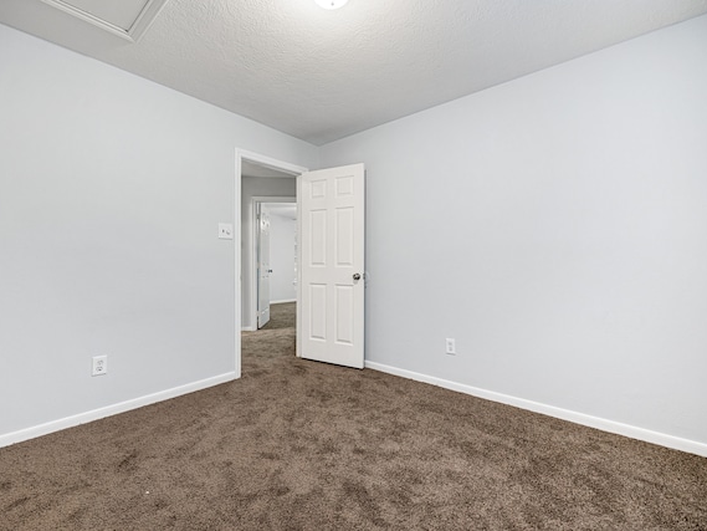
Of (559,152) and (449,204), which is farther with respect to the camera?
(449,204)

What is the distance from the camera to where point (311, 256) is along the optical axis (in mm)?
3518

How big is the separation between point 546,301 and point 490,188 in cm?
95

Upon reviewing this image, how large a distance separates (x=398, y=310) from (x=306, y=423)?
4.49 feet

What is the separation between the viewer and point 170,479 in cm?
156

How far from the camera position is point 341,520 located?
4.26ft

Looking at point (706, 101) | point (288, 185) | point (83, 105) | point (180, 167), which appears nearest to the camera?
point (706, 101)

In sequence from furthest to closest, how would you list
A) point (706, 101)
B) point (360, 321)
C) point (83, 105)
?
point (360, 321) → point (83, 105) → point (706, 101)

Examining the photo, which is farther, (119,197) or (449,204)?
(449,204)

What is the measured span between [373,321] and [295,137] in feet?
7.13

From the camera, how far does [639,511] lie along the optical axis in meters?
1.36

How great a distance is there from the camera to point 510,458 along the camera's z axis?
1.73 m

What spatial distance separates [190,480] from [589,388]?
7.86 ft

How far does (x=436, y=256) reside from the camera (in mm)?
2839

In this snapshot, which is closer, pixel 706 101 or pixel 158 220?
pixel 706 101

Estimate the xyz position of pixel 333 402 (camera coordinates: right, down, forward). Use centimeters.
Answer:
(-15, 104, 245)

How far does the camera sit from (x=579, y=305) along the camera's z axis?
2.15 meters

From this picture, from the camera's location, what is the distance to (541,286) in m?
2.30

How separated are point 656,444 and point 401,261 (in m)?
2.08

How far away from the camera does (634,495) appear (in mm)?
1452

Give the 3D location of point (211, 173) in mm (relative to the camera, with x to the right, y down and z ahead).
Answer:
(-1242, -806, 2820)

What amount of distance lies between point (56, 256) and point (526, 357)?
3229 mm

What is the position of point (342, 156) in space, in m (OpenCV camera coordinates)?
(-0.13, -1.22, 3.59)
